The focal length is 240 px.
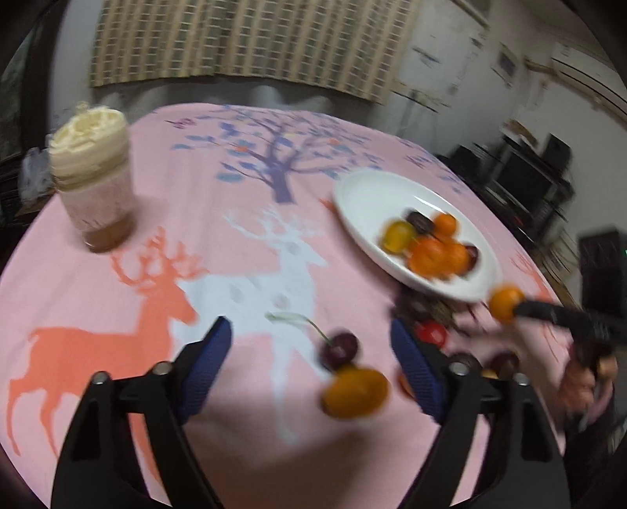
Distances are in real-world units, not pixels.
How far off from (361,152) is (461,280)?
0.385 metres

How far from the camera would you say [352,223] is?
229mm

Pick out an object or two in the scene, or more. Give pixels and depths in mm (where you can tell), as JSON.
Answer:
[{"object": "pink counter", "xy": [98, 298]}, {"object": "small orange fruit", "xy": [355, 390], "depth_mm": 121}, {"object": "lidded cup", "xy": [92, 184]}, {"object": "stemmed cherry", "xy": [339, 347], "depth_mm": 149}, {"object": "white plate", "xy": [365, 192], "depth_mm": 335}]

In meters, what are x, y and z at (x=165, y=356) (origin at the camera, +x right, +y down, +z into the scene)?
(-0.096, 0.065, 0.130)

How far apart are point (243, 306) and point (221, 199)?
0.147 meters

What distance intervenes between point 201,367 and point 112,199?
0.168m

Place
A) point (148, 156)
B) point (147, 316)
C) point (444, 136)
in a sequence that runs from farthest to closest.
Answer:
point (444, 136)
point (148, 156)
point (147, 316)

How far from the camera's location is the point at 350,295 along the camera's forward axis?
0.213 meters

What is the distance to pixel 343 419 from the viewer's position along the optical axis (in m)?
0.131

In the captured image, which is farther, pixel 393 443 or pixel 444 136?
pixel 444 136

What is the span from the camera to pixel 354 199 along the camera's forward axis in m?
0.311

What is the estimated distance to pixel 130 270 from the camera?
165mm

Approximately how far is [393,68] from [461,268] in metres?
1.060

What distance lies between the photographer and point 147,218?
21.0 centimetres

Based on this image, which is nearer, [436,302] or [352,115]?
[436,302]

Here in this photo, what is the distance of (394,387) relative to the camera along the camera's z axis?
15.5cm

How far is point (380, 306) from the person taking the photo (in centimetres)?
21.1

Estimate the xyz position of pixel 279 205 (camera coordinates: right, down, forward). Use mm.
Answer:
(-37, -62, 281)
